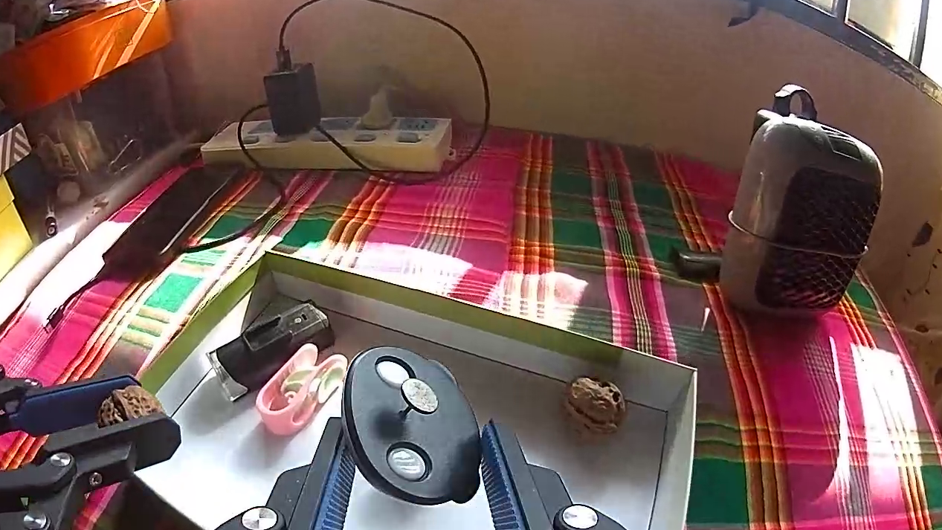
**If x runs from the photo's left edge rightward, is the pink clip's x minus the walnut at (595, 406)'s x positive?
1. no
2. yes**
1

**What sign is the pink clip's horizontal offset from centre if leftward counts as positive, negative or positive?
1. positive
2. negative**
1

